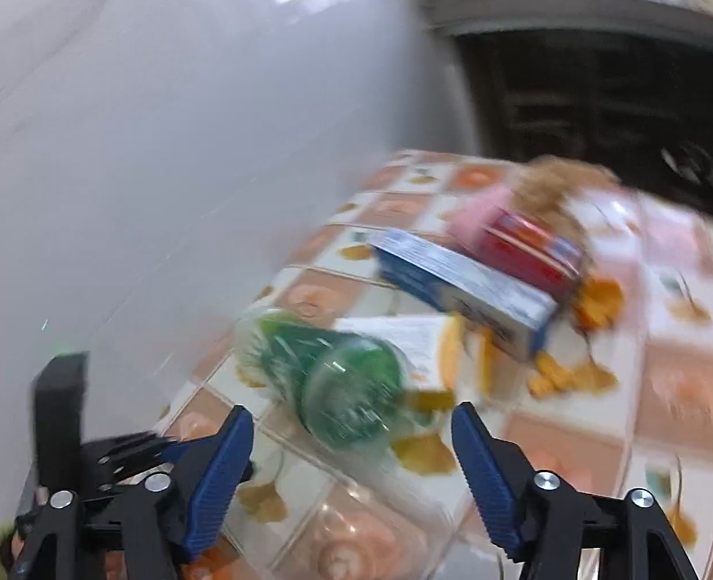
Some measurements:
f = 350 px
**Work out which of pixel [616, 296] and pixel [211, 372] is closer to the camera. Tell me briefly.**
Should be pixel [616, 296].

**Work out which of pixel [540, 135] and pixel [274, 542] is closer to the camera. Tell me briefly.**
Should be pixel [274, 542].

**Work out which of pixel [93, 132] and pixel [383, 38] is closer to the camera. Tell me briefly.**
Should be pixel [93, 132].

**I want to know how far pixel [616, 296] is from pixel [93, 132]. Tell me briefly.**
Roughly 20.7 in.

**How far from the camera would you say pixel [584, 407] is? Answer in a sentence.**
It's 8.1 in away.

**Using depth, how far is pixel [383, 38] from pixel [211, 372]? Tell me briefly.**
About 29.5 in apart.

